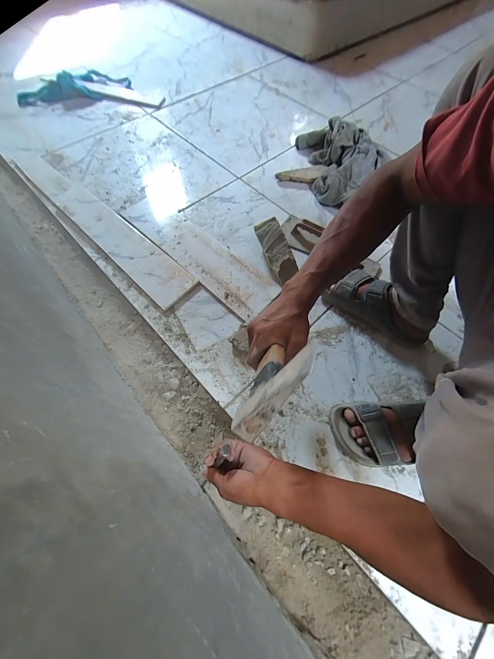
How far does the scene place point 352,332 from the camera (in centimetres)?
59.4

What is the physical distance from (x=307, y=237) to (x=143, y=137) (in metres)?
0.67

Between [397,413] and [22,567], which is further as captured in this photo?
[397,413]

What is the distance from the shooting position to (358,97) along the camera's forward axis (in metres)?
1.06

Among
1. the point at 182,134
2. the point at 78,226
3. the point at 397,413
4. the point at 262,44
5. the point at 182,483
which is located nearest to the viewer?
the point at 182,483

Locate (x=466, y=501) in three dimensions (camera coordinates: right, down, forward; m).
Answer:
(0.131, 0.102, 0.154)

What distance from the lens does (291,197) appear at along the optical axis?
778 mm

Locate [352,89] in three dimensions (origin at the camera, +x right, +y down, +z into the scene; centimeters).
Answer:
(46.9, -106.3, 108.8)

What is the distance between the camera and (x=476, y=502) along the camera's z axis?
149 millimetres

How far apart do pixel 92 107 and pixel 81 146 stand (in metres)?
0.23

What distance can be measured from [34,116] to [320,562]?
1.47m

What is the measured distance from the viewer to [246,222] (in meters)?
0.73

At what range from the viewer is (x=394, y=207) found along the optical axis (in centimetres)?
33.7

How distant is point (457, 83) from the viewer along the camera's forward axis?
29.6 cm

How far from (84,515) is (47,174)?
3.137 feet

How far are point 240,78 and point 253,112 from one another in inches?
11.56

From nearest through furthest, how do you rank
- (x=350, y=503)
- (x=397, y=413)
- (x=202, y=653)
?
(x=202, y=653), (x=350, y=503), (x=397, y=413)

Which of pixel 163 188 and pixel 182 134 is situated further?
pixel 182 134

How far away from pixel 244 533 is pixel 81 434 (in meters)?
0.37

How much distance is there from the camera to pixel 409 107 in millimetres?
1040

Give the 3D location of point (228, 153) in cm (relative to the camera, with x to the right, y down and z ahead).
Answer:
(-5.9, -59.3, 84.8)

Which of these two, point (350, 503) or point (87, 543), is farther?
point (350, 503)

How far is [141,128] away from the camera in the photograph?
880mm
